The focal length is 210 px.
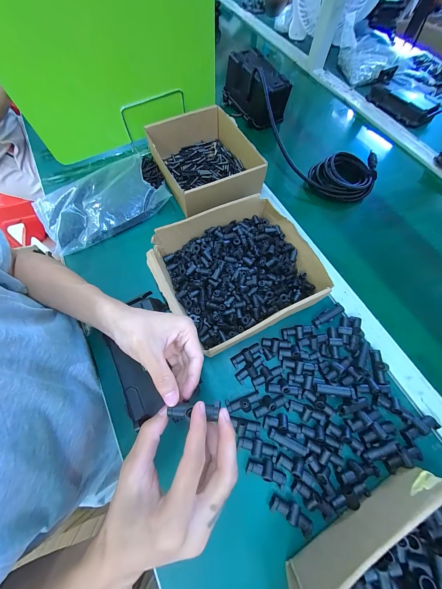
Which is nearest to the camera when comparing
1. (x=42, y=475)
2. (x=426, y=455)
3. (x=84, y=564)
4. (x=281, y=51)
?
(x=84, y=564)

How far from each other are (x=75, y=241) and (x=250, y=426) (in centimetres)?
44.0

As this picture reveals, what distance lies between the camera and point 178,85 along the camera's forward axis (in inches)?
12.96

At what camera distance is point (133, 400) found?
289 mm

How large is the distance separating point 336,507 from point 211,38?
0.56 meters

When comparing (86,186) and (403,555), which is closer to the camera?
(403,555)

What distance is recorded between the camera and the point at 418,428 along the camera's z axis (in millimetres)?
292

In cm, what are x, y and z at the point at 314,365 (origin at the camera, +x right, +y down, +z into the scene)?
(14.3, 11.0, 32.7)

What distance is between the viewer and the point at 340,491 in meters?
0.27

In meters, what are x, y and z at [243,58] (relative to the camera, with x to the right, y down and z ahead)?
(0.055, -0.577, 0.519)

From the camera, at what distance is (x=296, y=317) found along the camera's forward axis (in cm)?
36.4

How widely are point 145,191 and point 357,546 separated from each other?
0.58 metres

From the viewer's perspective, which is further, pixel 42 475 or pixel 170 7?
pixel 42 475

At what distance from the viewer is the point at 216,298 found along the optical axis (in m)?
0.33

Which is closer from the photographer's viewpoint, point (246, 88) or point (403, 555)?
point (403, 555)

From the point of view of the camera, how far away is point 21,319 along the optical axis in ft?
0.80

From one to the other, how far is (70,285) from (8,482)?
0.19 meters

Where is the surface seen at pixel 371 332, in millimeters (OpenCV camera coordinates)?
(248, 63, 352)

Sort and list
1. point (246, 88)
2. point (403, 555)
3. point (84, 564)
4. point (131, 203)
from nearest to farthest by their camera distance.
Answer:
point (84, 564) < point (403, 555) < point (131, 203) < point (246, 88)

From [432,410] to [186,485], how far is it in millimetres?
368

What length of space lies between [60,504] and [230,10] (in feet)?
5.54

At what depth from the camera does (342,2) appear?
1.801 feet

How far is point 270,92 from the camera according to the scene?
1.620 ft
